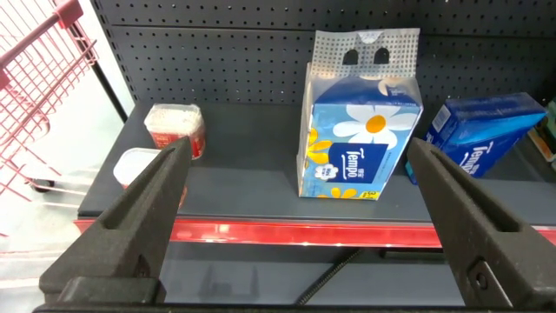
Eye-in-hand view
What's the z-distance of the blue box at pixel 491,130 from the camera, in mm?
The depth is 402 mm.

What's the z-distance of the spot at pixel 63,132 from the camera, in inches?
Somewhere near 49.3 in.

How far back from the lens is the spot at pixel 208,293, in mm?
The camera is 767 mm from the spot at pixel 208,293.

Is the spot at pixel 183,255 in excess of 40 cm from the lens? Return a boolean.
true

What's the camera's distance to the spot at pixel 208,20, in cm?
Maybe 51.4 cm.

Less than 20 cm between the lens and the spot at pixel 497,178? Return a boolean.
false

